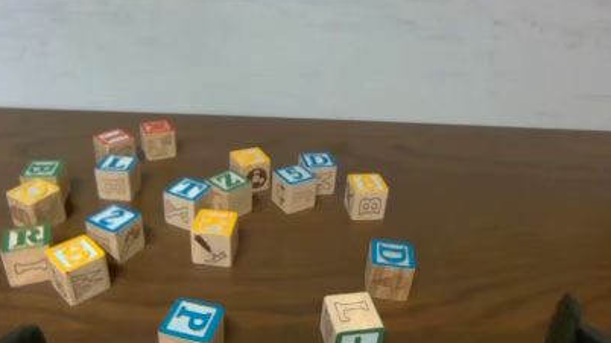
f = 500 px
Input: Were the green-lettered cube at (351,325) swapped with the yellow-faced cube at (213,229), would the green-lettered cube at (351,325) move toward the right side of the frame?
[a] yes [b] no
Output: [b]
Input: Which image direction, right or left, takes a centred tool away from the yellow-faced cube at (213,229)?
[a] right [b] left
Output: [a]
